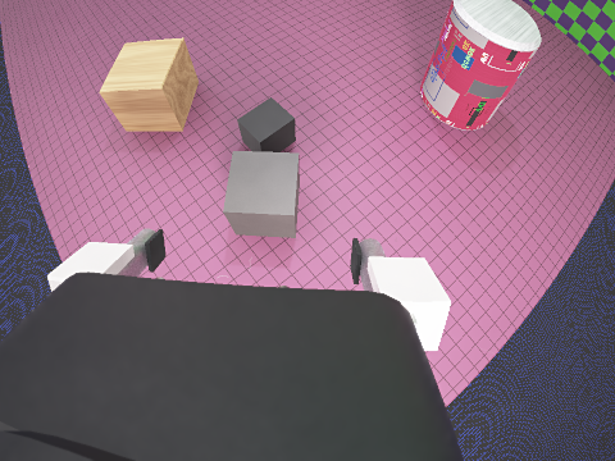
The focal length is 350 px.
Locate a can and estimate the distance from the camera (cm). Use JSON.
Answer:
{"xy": [478, 60], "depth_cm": 21.3}

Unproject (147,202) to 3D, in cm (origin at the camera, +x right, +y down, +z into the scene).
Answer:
(-12.9, -2.2, 26.5)

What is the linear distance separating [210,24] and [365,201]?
10.46 inches

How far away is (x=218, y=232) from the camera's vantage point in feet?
0.845

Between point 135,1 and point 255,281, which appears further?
point 135,1

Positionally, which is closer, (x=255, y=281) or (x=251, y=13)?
(x=255, y=281)

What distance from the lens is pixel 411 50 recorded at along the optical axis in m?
0.325

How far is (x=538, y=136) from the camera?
294 millimetres

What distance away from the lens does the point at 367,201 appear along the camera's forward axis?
26.7cm

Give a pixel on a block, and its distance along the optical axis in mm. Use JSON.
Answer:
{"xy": [268, 127], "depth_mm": 252}

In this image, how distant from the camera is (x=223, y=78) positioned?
12.14 inches

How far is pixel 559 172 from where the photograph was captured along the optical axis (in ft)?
0.922

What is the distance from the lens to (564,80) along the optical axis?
326mm

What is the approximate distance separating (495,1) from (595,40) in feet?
1.032

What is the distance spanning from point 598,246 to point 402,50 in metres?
1.149

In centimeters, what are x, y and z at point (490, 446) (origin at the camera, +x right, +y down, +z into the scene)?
(50.5, 59.5, 76.0)

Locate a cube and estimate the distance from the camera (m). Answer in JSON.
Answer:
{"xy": [263, 194], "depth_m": 0.219}

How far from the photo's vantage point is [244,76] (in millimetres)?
309

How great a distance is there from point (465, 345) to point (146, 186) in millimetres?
278
